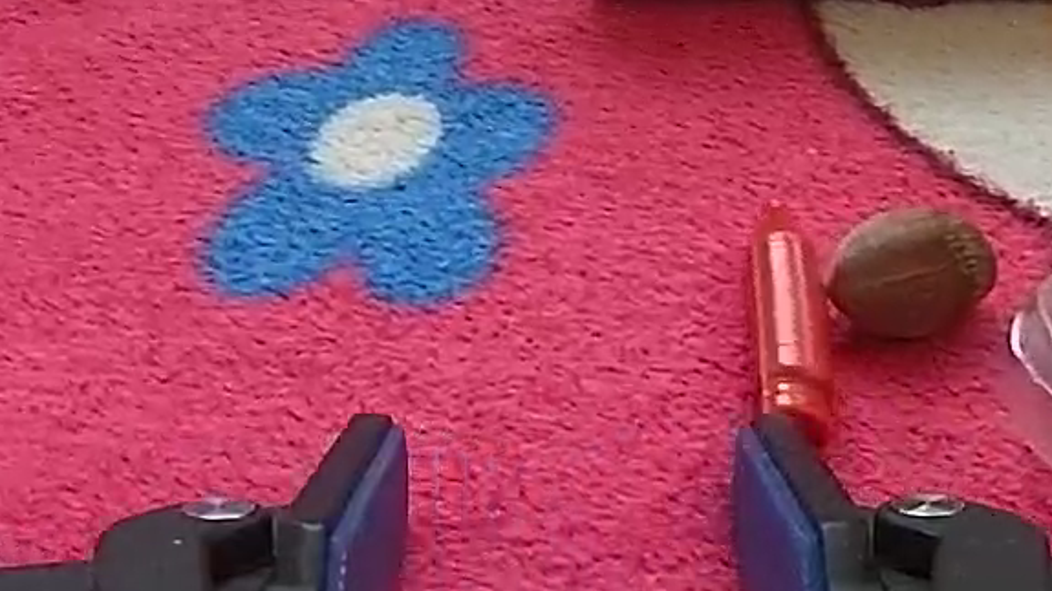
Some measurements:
Operator: At what distance from the camera does the orange tube appear?
Robot: 7.1 inches, roughly.
